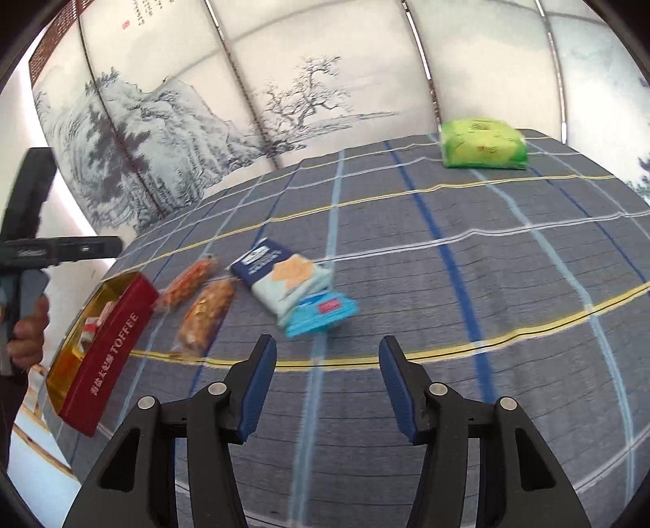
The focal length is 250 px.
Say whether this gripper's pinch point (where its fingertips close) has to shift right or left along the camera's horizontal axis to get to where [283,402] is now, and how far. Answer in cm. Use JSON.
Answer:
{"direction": "left", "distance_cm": 2.8}

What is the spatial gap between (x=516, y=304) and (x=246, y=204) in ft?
1.48

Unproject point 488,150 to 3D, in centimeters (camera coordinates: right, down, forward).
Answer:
(22.8, -17.5, 26.4)

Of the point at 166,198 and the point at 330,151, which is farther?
the point at 166,198

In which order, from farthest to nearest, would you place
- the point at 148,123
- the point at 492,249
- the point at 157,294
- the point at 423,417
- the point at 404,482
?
the point at 148,123
the point at 157,294
the point at 492,249
the point at 404,482
the point at 423,417

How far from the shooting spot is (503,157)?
26.0 centimetres

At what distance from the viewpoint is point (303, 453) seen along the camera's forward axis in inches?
4.57

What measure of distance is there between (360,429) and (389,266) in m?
0.13

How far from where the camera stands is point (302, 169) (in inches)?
20.02

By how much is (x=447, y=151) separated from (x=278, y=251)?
0.28m

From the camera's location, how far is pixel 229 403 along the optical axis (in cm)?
6.9

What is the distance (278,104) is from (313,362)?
2.258 feet

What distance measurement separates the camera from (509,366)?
4.39 inches

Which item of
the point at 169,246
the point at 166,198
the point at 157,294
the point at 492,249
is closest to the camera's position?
the point at 492,249

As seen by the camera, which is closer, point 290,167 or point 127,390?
point 127,390

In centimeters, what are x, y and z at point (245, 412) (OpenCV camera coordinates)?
(-2.5, 4.3, 6.7)

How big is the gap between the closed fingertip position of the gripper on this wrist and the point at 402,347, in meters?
0.05

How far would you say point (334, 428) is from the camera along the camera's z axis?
124 mm

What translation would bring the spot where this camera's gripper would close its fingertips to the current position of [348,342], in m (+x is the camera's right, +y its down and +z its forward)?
(0.014, 0.009, 0.037)

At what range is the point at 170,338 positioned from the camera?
228 mm

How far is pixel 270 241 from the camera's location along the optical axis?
0.27 m

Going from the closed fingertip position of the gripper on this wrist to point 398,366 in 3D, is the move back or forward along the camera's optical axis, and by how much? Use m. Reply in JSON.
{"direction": "back", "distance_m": 0.041}

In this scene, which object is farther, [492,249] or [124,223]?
[124,223]

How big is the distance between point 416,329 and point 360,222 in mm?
152

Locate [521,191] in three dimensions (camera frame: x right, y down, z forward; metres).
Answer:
(0.241, -0.103, 0.225)

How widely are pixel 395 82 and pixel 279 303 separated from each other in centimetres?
64.3

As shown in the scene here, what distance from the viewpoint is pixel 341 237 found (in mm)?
261
